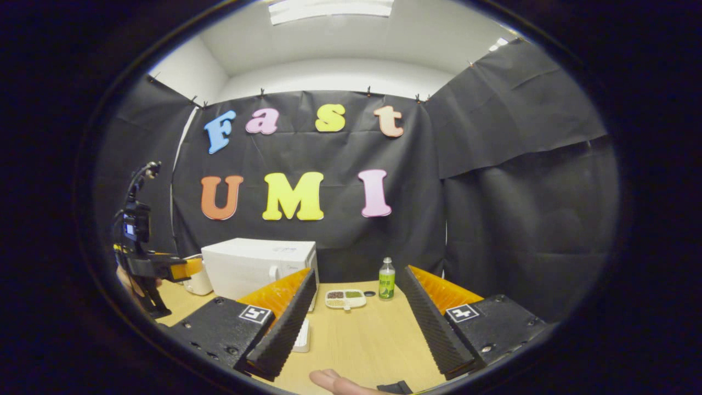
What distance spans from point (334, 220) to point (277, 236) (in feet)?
1.078

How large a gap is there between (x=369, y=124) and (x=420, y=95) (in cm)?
64.3

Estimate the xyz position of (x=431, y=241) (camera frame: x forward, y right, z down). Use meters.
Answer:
(0.926, 0.452, 0.268)

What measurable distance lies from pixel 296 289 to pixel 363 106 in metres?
1.223

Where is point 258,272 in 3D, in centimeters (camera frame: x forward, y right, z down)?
(48.3, -32.1, 27.3)

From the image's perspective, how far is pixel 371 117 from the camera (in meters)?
1.014

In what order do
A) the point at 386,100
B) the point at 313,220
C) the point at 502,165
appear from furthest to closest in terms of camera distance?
the point at 386,100 → the point at 313,220 → the point at 502,165

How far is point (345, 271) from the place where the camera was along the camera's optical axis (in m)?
0.889

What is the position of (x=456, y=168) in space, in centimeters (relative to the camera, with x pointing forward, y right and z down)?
(81.8, 55.3, -20.1)

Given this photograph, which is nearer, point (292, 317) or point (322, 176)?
point (292, 317)

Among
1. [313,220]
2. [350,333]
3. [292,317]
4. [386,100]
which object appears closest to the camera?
[292,317]

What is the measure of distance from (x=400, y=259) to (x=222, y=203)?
1099 millimetres

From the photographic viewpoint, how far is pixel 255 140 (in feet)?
2.966

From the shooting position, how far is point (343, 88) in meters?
1.071

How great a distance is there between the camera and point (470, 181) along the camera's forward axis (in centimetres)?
72.1

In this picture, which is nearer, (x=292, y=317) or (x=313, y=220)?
(x=292, y=317)

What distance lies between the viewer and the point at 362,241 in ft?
3.035

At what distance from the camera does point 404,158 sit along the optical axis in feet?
3.191

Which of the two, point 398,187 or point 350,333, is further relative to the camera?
point 398,187

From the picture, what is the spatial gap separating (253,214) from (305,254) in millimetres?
508

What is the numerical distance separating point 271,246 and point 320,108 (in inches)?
38.04

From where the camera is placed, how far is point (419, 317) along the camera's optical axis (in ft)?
0.290

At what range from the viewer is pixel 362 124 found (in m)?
1.005
